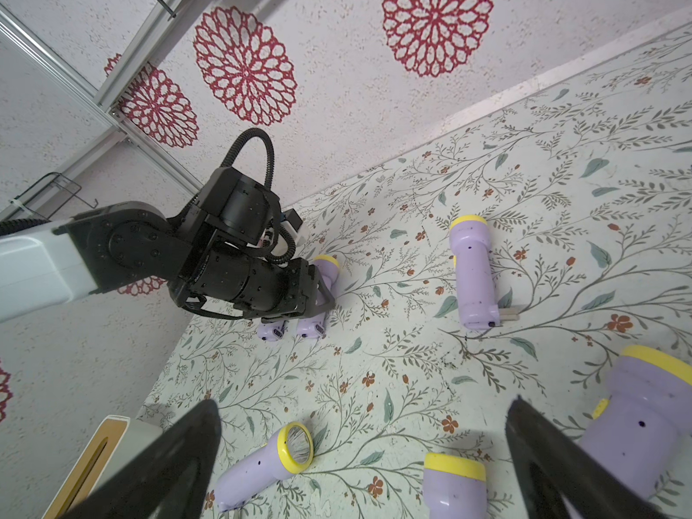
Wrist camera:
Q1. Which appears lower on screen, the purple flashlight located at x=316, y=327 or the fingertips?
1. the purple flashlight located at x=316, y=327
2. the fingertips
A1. 2

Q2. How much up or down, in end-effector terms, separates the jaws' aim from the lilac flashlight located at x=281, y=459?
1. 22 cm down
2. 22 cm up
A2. 1

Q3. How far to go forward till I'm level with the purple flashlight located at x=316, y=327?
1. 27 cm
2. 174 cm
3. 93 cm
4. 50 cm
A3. 1

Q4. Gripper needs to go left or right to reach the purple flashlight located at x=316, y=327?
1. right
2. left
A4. 2

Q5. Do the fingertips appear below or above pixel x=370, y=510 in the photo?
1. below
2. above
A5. 2

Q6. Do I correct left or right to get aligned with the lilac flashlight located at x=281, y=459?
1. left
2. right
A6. 1

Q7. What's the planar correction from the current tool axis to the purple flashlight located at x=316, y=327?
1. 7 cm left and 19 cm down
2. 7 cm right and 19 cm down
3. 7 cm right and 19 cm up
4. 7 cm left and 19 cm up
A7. 1

